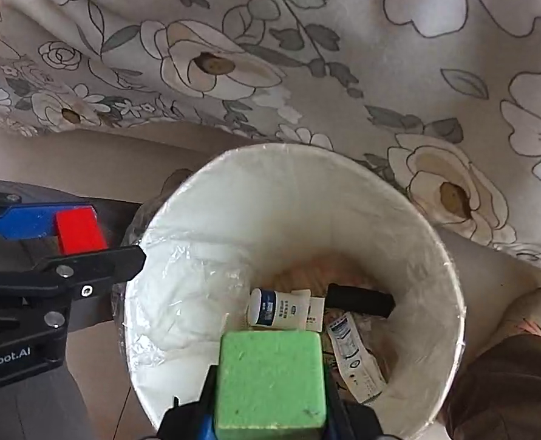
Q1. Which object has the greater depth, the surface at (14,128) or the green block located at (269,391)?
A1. The surface at (14,128), by depth.

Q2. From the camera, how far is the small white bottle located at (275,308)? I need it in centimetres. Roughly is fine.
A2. Around 43 cm.

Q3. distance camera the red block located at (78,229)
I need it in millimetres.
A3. Roughly 159 mm from the viewpoint.

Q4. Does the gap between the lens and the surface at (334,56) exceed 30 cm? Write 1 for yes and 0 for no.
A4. 0

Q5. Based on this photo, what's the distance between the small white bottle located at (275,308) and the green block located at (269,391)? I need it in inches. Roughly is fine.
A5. roughly 14 in

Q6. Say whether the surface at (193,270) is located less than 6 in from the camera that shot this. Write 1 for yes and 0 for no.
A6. 0

